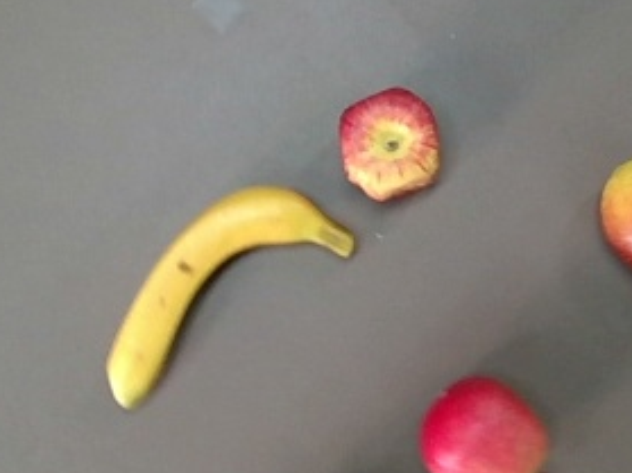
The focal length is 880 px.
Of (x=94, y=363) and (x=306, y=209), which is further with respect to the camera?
(x=94, y=363)

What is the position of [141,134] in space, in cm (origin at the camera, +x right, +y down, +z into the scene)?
(-11.9, -7.0, 59.9)

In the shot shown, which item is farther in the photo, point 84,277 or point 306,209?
point 84,277

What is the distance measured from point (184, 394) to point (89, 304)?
0.090 metres

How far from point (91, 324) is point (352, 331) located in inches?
7.01

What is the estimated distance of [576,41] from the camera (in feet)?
1.915

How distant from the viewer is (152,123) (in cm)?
59.9

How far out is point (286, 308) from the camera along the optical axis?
60.4cm

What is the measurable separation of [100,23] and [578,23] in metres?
0.325

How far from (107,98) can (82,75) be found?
0.076ft

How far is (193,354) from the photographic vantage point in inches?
23.92

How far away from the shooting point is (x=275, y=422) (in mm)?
609

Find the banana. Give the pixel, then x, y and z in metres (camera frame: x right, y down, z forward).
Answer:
(186,268), at (-0.082, 0.020, 0.566)

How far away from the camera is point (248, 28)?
23.32 inches

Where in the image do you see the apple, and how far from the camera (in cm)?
[393, 143], 53.8 cm

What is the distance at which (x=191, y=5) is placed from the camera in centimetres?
59.2

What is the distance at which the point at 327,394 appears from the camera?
606mm

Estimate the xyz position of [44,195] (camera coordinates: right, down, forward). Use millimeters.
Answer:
(-186, -28, 604)

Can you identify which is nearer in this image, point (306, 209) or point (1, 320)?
point (306, 209)
